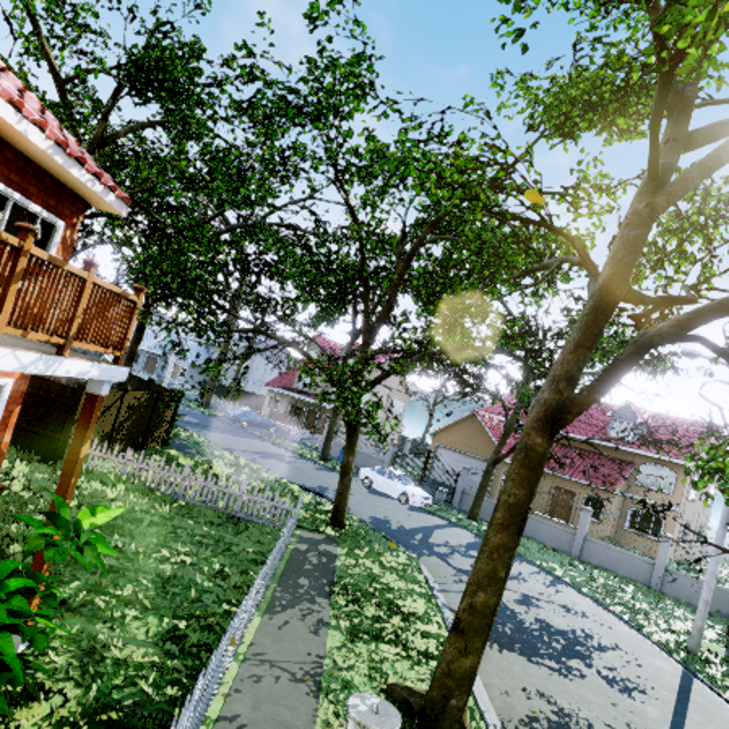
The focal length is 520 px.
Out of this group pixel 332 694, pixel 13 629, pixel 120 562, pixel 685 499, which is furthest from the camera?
pixel 685 499

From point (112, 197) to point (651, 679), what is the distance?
52.5ft

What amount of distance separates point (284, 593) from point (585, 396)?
754cm

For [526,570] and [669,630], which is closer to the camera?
[669,630]

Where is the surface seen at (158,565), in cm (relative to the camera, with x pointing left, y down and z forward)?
(408, 403, 1033)

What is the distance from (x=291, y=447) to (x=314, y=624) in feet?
91.8

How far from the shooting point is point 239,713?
6685mm

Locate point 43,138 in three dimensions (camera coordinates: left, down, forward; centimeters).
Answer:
(470, -329, 780)

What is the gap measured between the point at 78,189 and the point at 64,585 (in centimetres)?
683

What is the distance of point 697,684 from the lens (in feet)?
41.9

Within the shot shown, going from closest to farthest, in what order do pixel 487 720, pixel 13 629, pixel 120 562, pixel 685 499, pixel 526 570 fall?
pixel 13 629 → pixel 487 720 → pixel 120 562 → pixel 526 570 → pixel 685 499

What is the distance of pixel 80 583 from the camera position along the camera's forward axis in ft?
28.6

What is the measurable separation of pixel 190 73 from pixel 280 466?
725 inches

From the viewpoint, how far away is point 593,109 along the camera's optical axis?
36.3ft

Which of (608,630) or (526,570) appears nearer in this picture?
(608,630)

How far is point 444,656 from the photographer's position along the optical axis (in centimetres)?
743

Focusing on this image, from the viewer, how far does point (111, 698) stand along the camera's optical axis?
245 inches

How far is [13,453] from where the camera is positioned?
1457 cm

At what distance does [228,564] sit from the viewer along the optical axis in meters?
11.4

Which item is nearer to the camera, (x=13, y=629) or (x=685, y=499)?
(x=13, y=629)

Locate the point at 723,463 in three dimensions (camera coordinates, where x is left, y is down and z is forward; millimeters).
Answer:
(-6309, 1759, 8943)

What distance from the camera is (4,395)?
944 centimetres

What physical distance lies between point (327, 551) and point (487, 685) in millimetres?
6237
